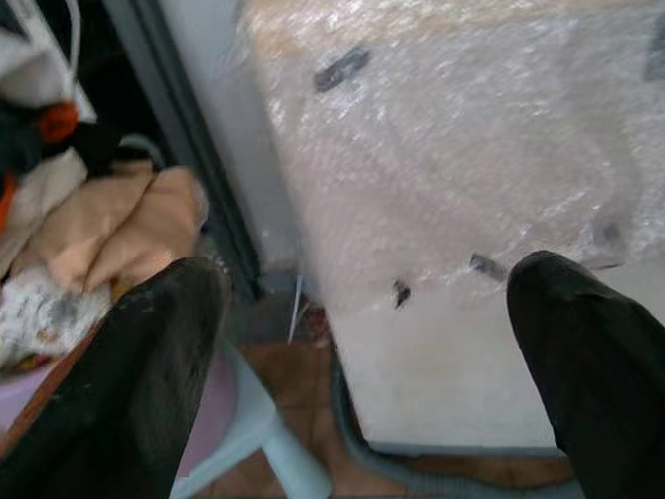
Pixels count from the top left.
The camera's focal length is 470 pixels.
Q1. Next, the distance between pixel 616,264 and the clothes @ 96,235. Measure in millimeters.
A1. 502

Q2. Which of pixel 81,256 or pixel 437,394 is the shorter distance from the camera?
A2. pixel 81,256

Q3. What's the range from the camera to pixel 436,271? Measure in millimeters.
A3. 471

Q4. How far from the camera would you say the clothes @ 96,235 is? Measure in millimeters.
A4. 448

